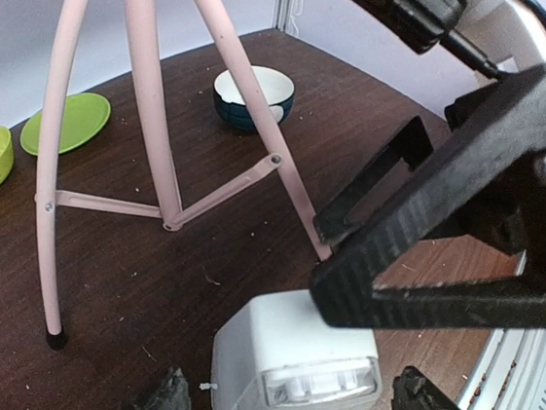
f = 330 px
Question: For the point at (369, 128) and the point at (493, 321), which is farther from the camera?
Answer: the point at (369, 128)

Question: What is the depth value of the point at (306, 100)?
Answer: 53.1 cm

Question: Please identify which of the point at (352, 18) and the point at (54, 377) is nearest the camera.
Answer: the point at (54, 377)

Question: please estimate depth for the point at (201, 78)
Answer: 54.9 cm

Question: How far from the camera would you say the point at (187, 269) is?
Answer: 31.5 cm

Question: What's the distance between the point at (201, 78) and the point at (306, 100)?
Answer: 19.0 cm

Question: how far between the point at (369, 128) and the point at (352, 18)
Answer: 34.5 cm

